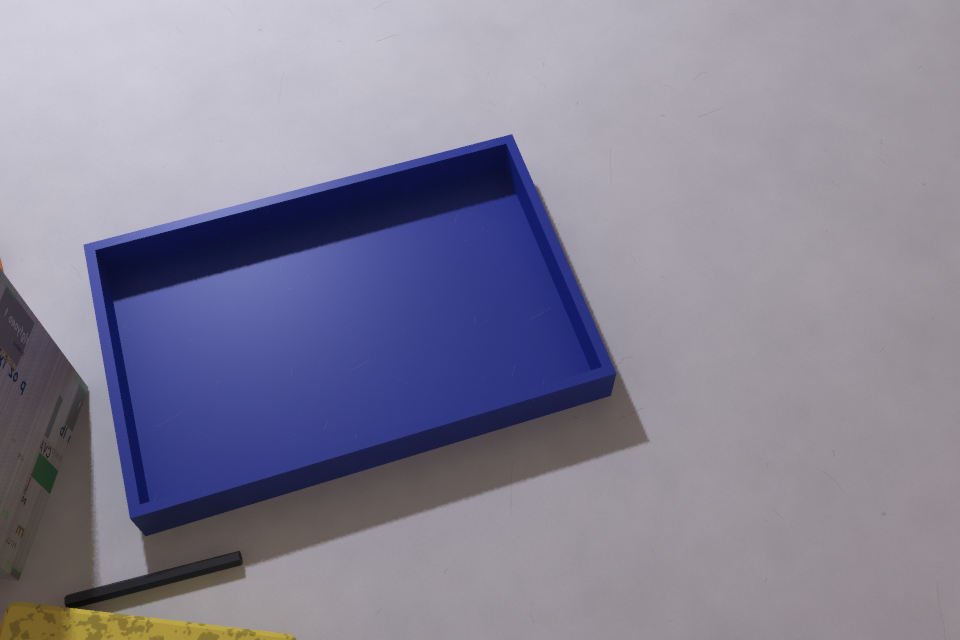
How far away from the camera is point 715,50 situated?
565mm

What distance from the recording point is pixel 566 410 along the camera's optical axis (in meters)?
0.46

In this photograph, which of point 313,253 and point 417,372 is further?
point 313,253

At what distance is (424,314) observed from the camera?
48.1cm

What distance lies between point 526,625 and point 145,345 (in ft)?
0.68

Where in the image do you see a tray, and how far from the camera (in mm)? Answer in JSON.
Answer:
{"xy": [336, 331], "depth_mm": 477}

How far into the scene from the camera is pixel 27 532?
426 mm

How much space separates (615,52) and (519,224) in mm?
125

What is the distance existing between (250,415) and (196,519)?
49mm

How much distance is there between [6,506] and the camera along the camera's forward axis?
40.6 centimetres

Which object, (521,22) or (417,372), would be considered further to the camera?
(521,22)

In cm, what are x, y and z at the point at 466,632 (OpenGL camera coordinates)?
(-0.5, -12.2, -41.4)

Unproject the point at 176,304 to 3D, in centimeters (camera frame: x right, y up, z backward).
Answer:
(-13.9, 0.7, -48.4)

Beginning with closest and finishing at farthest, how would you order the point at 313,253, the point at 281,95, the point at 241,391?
1. the point at 241,391
2. the point at 313,253
3. the point at 281,95

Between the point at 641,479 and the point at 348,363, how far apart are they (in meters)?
0.14

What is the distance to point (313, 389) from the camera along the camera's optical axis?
1.518 feet

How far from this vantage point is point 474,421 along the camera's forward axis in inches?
17.35

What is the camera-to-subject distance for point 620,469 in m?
0.45
